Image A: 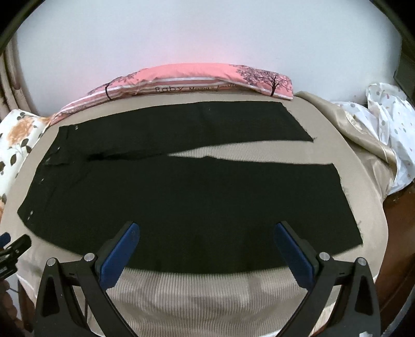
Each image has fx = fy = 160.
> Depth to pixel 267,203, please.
231 mm
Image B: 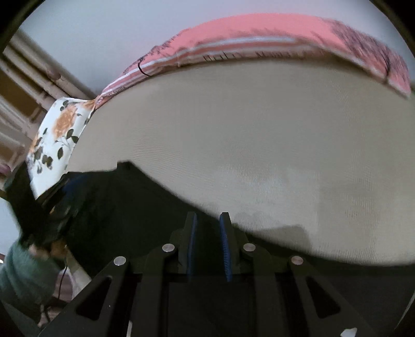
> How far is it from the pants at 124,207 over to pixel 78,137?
583 mm
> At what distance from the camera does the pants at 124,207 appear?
204 mm
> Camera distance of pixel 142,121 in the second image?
297 mm
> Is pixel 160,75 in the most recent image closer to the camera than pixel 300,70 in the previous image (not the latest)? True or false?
true
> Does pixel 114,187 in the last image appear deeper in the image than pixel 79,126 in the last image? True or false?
false
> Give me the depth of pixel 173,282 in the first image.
162 mm
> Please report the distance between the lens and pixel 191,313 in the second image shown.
51 mm
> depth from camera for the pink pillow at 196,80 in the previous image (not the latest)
430 mm
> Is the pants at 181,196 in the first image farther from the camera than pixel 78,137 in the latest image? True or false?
false
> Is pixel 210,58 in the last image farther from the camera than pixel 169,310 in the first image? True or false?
true
